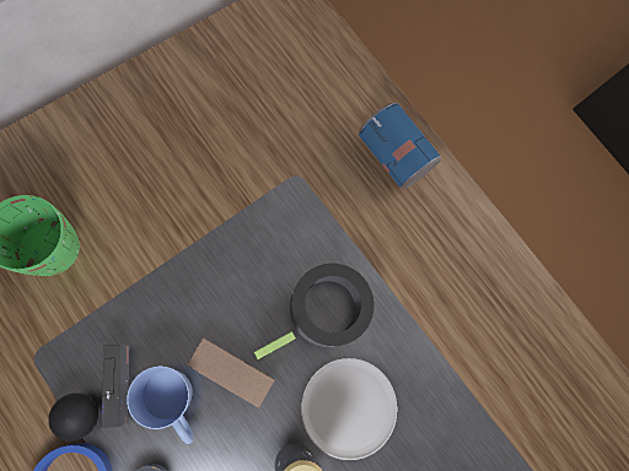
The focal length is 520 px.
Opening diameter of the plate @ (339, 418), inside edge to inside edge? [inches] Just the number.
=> 5
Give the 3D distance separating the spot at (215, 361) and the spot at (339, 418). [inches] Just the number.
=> 7
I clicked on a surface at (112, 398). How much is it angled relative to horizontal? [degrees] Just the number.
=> 1
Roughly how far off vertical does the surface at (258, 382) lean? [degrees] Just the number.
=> 90
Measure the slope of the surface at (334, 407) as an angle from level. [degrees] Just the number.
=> 0
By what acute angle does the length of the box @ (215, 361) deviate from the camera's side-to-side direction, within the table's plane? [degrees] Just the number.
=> 30
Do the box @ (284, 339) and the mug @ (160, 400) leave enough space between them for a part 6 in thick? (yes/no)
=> No.
